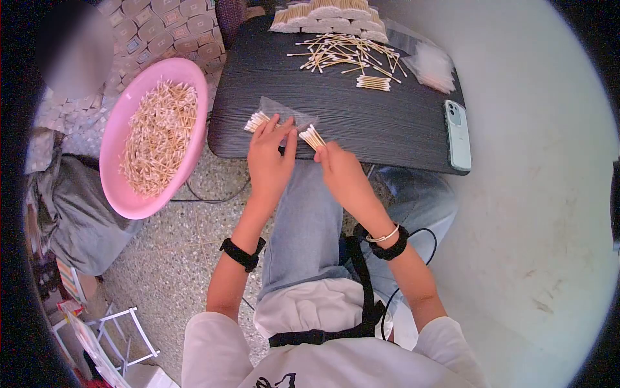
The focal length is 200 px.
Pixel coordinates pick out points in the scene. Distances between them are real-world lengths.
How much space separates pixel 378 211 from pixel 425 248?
0.277 metres

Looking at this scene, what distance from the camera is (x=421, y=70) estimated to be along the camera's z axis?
0.341 metres

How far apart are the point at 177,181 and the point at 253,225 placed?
16.0 cm

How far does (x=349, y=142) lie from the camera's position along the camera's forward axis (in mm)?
331

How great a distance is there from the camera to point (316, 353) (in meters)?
0.228

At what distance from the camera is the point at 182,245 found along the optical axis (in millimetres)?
743

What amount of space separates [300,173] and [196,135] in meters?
0.206

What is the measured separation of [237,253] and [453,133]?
497 mm

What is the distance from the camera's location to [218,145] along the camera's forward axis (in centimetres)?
31.4

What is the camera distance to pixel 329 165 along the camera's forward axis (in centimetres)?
27.4

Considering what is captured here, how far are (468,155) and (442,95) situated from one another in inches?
6.16

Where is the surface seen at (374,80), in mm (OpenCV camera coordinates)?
(102, -255, 336)

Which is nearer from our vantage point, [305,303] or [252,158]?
[252,158]

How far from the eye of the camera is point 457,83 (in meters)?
0.356

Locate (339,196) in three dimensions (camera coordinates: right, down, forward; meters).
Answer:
(0.021, -0.012, 0.270)

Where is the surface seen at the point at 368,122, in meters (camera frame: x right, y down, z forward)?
(0.080, -0.152, 0.337)

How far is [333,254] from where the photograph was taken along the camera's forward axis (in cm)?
42.1

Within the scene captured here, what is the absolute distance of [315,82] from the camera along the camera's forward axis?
0.321 m

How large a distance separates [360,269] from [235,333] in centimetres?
32.4
